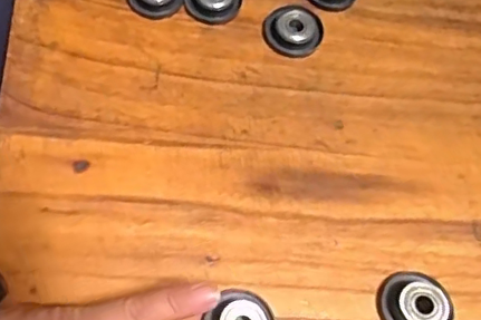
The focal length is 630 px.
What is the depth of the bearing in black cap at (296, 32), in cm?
35.8
